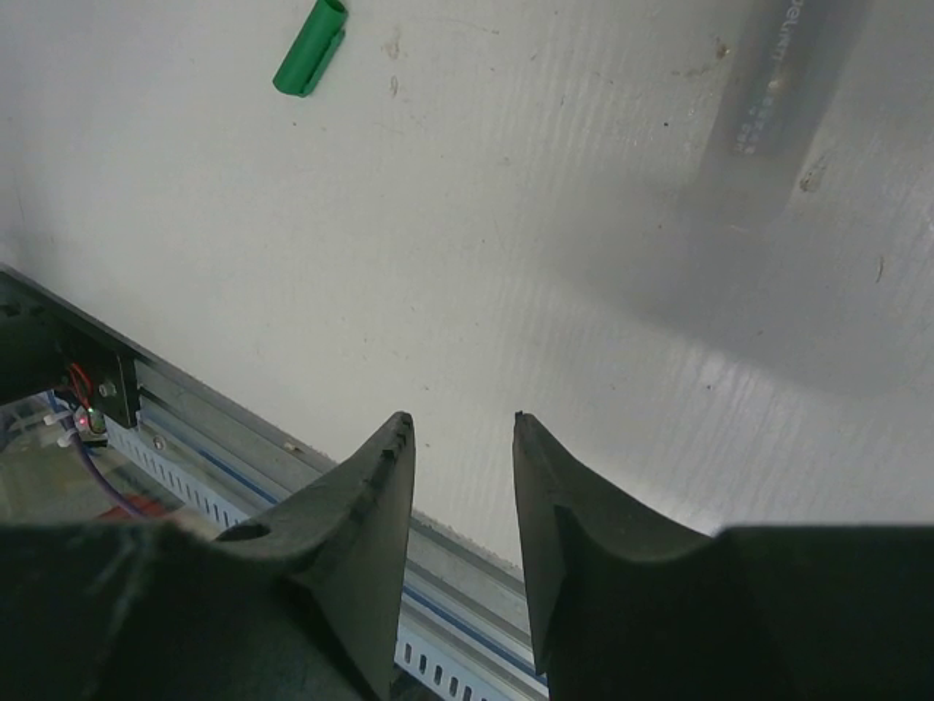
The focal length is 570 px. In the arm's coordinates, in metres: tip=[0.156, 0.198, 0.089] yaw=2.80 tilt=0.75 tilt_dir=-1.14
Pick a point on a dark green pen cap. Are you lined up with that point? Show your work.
Dark green pen cap: pixel (313, 50)
Spot straight below the gripper: (574, 342)
Error right in the image ≈ -0.111 m
Error up in the image ≈ 0.102 m
Image right, in the arm's axes = (cos(yaw), sin(yaw)) = (cos(2.80), sin(2.80)) = (-0.942, 0.335)
Image up, in the arm's axes = (-sin(yaw), cos(yaw)) = (-0.335, -0.942)
Move = error right × image right + error up × image up = -0.111 × (-0.942, 0.335) + 0.102 × (-0.335, -0.942) = (0.070, -0.133) m
New position = tip + move = (0.156, 0.198) + (0.070, -0.133) = (0.226, 0.065) m
Distance to move = √(0.070² + (-0.133)²) = 0.150 m
Lined up (within 0.02 m)? 0.150 ≥ 0.02, so no
